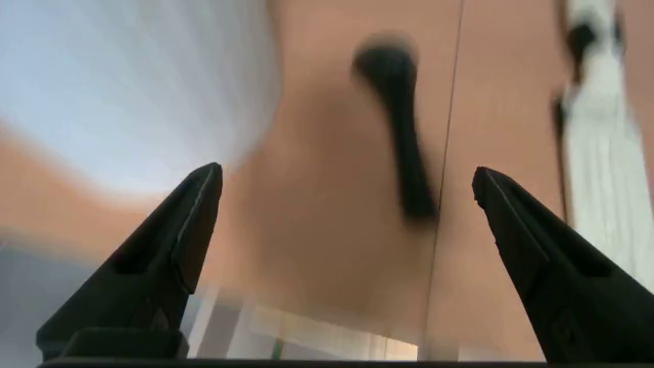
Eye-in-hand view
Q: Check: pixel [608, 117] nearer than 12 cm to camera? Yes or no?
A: No.
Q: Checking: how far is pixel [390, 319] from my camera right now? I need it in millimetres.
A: Roughly 159 mm.
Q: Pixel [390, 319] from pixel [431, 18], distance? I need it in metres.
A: Roughly 0.223 m.
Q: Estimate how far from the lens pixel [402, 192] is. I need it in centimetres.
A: Roughly 18.6 cm.
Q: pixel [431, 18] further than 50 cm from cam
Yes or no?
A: No.
